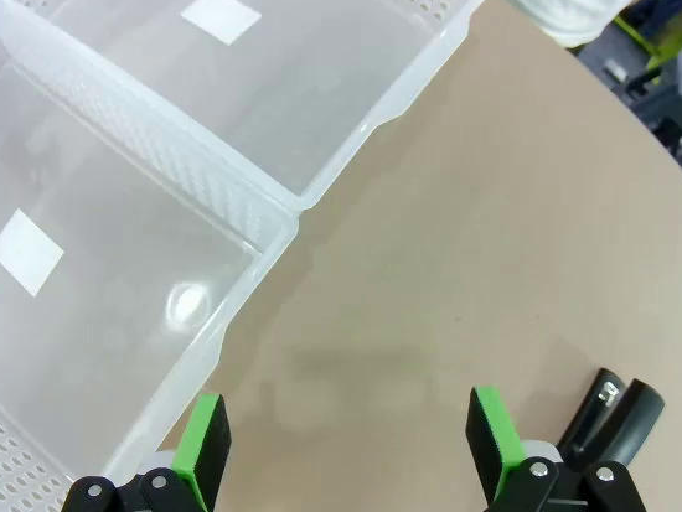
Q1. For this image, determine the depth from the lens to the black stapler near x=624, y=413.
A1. 229 mm

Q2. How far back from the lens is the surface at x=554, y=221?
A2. 296 mm

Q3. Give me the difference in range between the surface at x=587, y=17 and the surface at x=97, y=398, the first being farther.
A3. 213 mm

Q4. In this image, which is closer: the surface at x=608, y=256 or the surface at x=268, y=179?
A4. the surface at x=268, y=179

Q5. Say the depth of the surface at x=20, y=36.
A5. 213 mm

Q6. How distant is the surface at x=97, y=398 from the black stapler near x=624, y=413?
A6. 320 mm

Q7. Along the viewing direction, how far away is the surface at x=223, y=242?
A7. 255 mm

